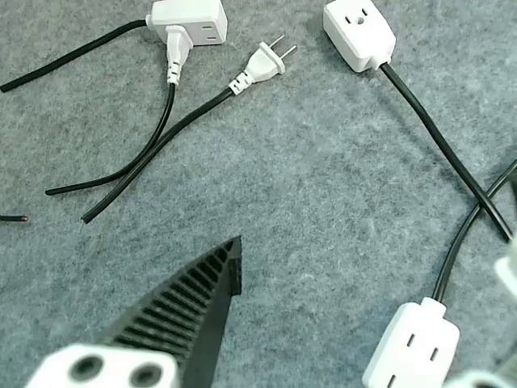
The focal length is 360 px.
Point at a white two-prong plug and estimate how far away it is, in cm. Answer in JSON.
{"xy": [266, 64], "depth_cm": 24.6}
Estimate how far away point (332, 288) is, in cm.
20.6
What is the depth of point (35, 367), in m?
0.217
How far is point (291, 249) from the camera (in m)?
0.215
